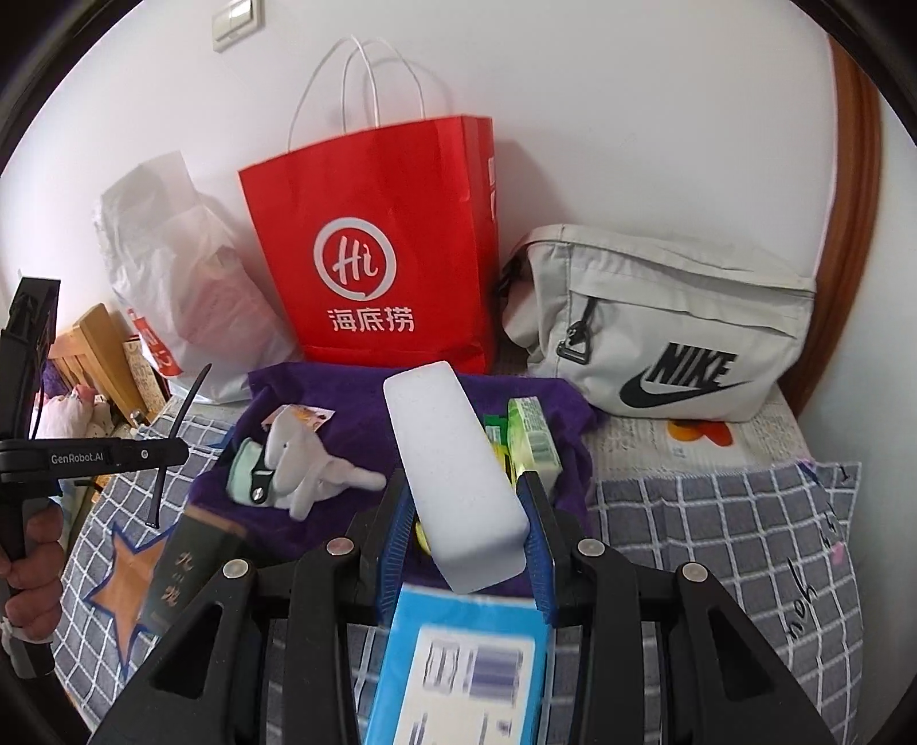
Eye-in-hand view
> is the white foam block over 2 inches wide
no
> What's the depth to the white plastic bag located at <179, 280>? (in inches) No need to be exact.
10 inches
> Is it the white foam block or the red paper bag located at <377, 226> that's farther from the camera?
the red paper bag
